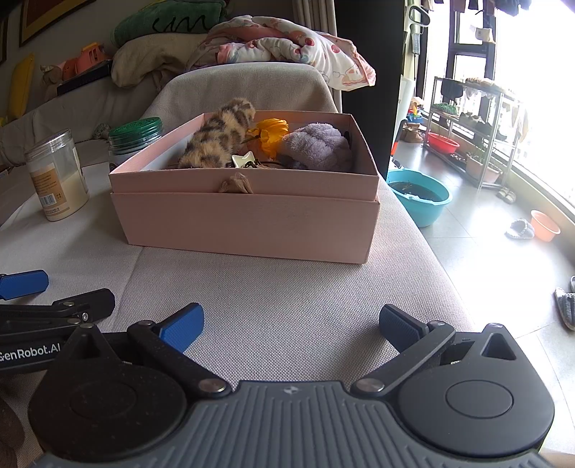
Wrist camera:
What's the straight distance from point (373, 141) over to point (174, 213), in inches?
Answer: 37.4in
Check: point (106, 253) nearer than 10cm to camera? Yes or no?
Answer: no
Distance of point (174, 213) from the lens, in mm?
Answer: 178mm
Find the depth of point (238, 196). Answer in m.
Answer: 0.167m
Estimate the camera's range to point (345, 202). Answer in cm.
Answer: 16.3cm
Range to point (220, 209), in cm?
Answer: 17.3cm
